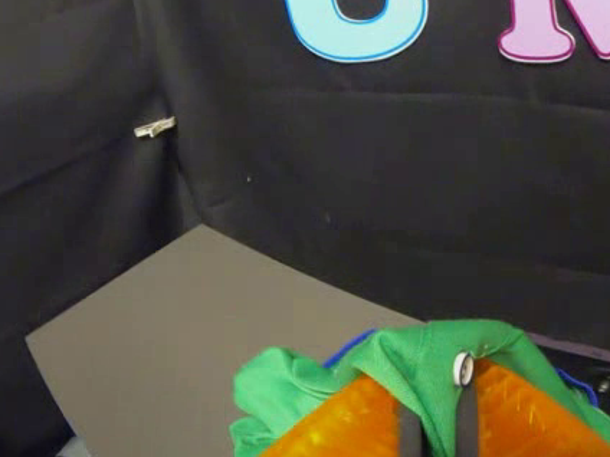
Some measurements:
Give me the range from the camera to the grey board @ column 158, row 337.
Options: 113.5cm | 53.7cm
53.7cm
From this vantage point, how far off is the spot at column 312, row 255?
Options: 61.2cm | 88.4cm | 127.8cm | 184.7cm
127.8cm
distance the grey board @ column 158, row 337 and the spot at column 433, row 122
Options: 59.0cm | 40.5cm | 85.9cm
59.0cm
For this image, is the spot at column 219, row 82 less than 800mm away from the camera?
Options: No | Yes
No
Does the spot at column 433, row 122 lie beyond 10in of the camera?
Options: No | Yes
Yes
